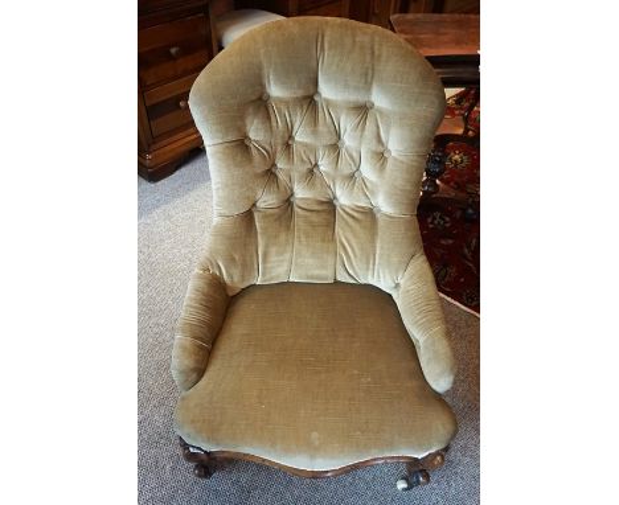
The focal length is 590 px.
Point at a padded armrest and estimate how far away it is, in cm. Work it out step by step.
Position in the image: (426, 323)
Opposite edges: (413, 258), (442, 393)
Span in pixels = sqrt((442 - 413)^2 + (393 - 258)^2) = 138 px
Actual span: about 29.6 cm
Depth = focal length * actual span / span in pixels = 590 * 29.6 / 138 = 126.6 cm
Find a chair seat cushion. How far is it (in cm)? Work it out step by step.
Position in the image: (314, 381)
Opposite edges: (187, 391), (449, 407)
Span in pixels = sqrt((449 - 187)^2 + (407 - 391)^2) = 262 px
Actual span: about 53.0 cm
Depth = focal length * actual span / span in pixels = 590 * 53.0 / 262 = 119.4 cm
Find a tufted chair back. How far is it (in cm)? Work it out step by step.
Position in the image: (316, 152)
Opposite edges: (300, 279), (332, 20)
Span in pixels = sqrt((332 - 300)^2 + (279 - 20)^2) = 261 px
Actual span: about 58.4 cm
Depth = focal length * actual span / span in pixels = 590 * 58.4 / 261 = 132.0 cm
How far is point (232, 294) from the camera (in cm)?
138.2
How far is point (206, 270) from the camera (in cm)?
134.7
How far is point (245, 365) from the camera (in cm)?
122.0
